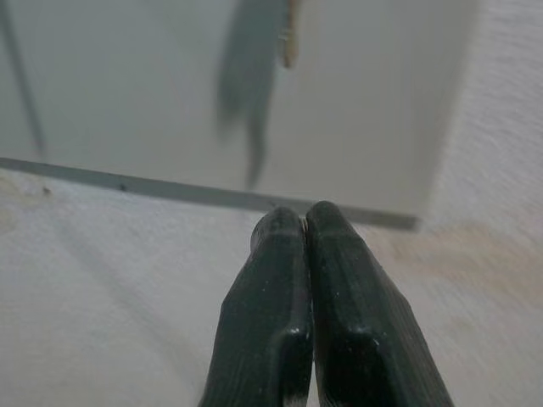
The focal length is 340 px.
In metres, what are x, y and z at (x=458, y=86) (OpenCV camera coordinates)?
(0.068, -0.041, 0.125)

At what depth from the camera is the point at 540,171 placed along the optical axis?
133mm

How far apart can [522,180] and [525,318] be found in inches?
2.85

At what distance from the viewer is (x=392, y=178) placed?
14.4cm

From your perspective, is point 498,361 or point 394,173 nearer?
point 394,173

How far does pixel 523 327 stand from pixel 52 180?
0.820 ft

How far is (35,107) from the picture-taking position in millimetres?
163

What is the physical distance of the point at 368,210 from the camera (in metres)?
0.153

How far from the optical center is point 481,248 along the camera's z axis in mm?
152

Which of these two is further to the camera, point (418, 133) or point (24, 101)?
point (24, 101)

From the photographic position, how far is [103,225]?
19.2 cm

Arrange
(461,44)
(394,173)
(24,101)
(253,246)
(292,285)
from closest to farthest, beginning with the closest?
(292,285) → (253,246) → (461,44) → (394,173) → (24,101)

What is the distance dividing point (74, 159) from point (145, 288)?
0.084m

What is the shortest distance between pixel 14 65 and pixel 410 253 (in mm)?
200

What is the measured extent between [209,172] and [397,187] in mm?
83

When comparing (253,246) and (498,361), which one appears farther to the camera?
(498,361)

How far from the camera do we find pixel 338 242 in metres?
0.073

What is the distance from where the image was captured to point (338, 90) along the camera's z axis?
5.15 inches

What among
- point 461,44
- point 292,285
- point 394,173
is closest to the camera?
point 292,285

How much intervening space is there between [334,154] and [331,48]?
1.61 inches

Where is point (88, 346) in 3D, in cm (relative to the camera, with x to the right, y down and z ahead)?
(-12.9, 10.4, 24.3)

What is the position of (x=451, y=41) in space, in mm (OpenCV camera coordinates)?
(63, -54, 118)

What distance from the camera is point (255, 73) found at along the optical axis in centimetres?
13.5
